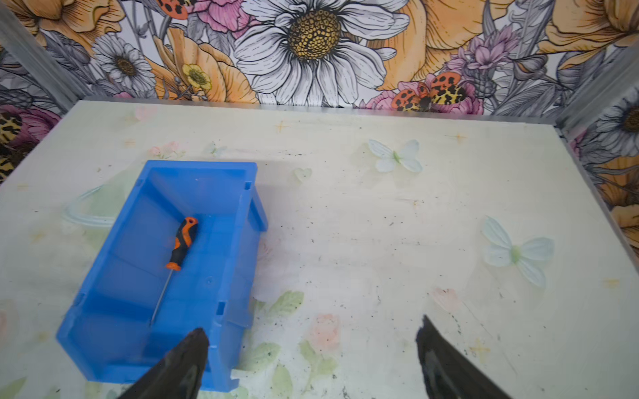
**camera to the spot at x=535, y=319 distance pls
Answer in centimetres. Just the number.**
30.8

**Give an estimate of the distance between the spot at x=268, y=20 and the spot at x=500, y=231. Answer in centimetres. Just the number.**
53.3

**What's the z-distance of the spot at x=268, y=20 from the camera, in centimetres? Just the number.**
43.0

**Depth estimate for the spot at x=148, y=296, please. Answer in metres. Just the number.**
0.292

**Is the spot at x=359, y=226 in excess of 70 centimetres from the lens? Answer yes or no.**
no

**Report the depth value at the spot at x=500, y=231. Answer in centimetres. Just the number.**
37.4

